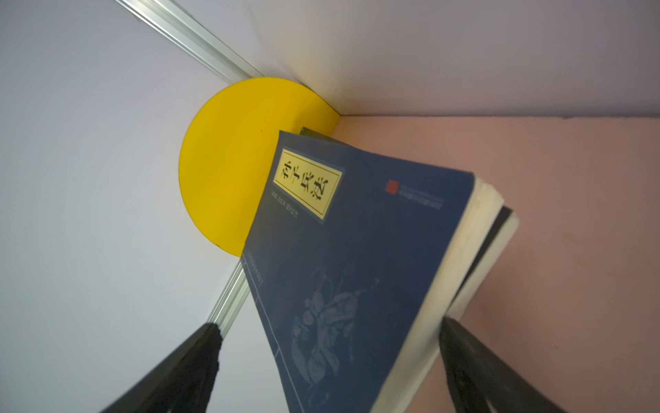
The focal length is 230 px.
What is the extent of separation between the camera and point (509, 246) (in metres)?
0.116

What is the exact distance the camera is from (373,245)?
10.1 cm

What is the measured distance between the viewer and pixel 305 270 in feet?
0.465

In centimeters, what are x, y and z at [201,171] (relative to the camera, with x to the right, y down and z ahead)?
(-12.7, -2.7, 23.7)

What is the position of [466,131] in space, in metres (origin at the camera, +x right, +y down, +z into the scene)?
(0.095, -0.043, 0.157)

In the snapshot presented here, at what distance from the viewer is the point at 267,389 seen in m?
0.494

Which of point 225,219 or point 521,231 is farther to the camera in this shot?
point 225,219

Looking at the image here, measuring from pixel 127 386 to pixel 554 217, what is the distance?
54.6 cm

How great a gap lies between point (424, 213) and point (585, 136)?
0.096 metres

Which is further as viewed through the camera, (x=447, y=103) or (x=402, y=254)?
(x=447, y=103)

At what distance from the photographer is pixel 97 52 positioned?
25.4 centimetres

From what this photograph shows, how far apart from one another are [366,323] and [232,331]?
41.3 cm

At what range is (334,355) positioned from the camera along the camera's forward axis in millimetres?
104

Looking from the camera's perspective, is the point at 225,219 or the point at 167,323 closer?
the point at 225,219

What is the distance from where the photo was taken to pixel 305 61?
0.701 feet

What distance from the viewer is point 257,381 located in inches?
18.75

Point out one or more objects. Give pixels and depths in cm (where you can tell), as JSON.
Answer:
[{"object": "dark book", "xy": [504, 229]}, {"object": "labelled navy book", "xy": [356, 250], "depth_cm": 11.0}]

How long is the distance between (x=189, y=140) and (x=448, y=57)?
0.223m
